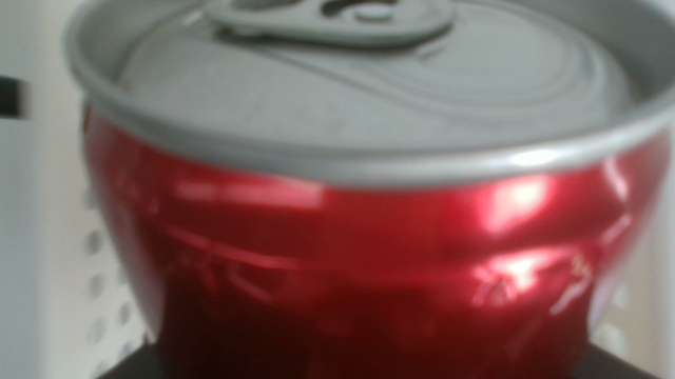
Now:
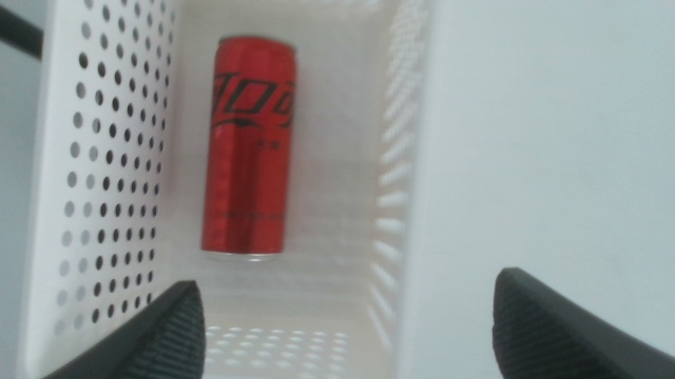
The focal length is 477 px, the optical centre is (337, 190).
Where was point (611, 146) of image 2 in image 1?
out of view
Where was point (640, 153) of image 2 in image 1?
out of view
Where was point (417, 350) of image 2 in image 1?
out of view
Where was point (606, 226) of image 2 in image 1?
out of view
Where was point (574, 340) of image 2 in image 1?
on the gripper
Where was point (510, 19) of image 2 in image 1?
out of view
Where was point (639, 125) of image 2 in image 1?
out of view
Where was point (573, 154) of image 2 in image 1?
out of view
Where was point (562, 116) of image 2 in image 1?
out of view
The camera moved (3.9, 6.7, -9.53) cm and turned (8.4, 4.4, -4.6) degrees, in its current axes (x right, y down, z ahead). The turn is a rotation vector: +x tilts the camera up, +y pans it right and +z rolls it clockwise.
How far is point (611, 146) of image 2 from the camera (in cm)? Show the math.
In image 1: out of view, so can't triangulate
Depth by eye ~ 34.4 cm
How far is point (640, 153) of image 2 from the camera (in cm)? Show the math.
In image 1: out of view, so can't triangulate
Depth by eye ~ 34.3 cm
